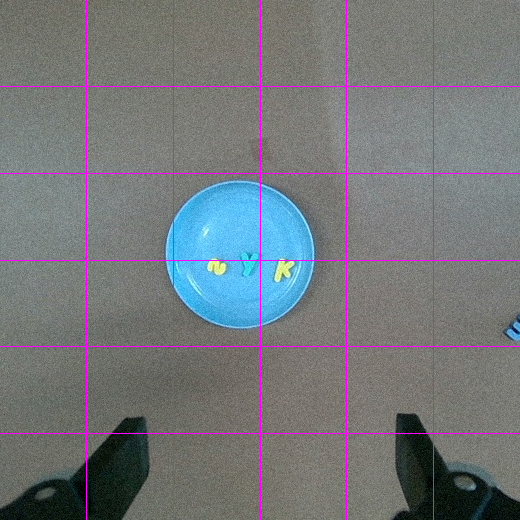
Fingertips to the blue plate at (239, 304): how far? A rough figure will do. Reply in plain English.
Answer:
The gap is 429mm.
